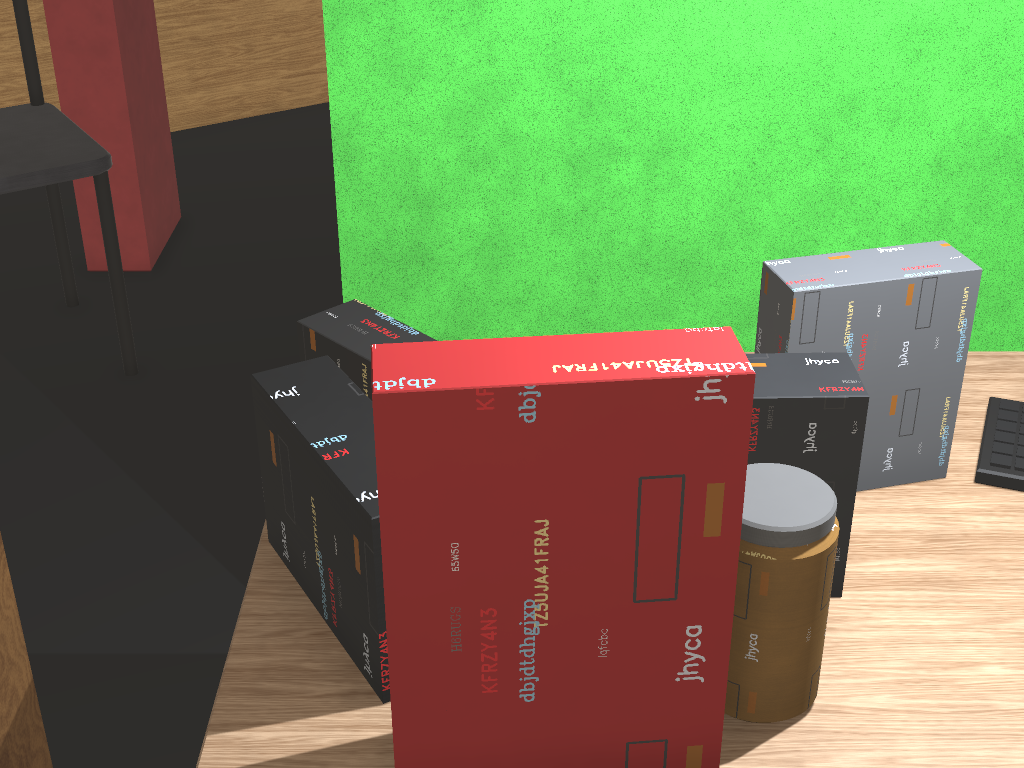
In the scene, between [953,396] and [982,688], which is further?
[953,396]

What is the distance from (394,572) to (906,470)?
53.2 cm

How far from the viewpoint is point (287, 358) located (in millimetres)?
2877

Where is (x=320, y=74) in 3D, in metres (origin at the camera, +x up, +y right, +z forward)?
(0.958, -0.593, 4.316)

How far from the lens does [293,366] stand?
100.7cm

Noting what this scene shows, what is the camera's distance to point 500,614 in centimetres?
78.2

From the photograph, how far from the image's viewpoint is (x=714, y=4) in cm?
148.1

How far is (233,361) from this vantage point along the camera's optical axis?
2.867m

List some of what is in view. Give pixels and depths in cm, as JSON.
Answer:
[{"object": "box", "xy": [561, 545], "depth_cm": 76.3}]

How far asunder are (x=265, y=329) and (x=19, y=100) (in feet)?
4.469

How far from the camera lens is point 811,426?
0.935 meters

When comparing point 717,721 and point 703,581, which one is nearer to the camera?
point 703,581

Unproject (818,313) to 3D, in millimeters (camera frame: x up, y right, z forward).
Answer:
(52, 227, 1033)

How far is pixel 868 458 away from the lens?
1.112 metres

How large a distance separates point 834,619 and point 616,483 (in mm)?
315

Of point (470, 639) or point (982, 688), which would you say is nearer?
point (470, 639)

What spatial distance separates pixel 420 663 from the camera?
0.794 metres

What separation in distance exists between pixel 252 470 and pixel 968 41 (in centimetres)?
148.3
